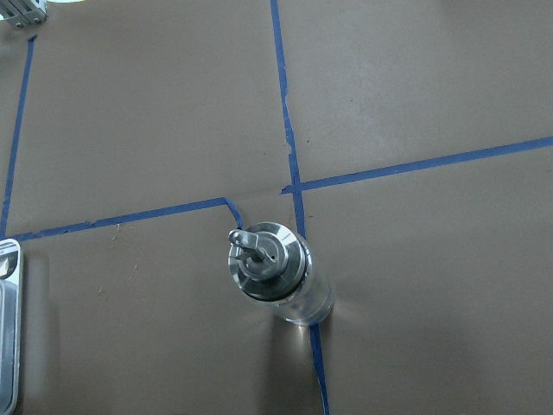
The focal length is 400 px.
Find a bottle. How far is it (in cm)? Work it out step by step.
Pixel: (271, 263)
Endpoints: (245, 293), (312, 255)
Apparent span = √((312 − 245)² + (293 − 255)²) = 77 px
Actual span ≈ 5.3 cm
Distance = focal length × actual span ÷ apparent span = 400 × 5.3 ÷ 77 = 27.5 cm
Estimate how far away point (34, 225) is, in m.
0.52
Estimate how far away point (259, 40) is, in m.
0.55
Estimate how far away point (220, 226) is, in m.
0.46
